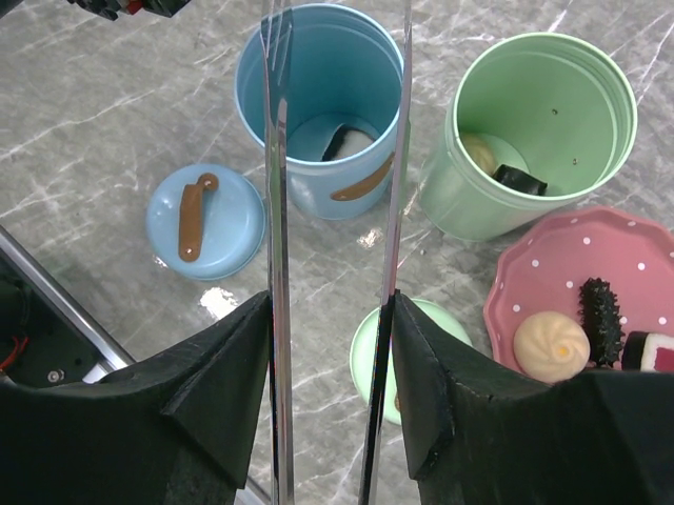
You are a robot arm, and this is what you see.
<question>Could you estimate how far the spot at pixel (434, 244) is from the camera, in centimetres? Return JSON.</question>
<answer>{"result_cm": 38.7}</answer>
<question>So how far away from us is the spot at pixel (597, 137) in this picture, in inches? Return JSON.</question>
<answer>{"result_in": 10.6}</answer>
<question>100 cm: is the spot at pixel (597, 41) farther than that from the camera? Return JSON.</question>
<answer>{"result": false}</answer>
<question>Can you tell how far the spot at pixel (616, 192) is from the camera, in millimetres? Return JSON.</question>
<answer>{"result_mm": 385}</answer>
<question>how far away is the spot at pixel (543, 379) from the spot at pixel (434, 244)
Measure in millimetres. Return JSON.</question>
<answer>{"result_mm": 146}</answer>
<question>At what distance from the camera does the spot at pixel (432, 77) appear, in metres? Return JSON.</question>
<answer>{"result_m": 0.408}</answer>
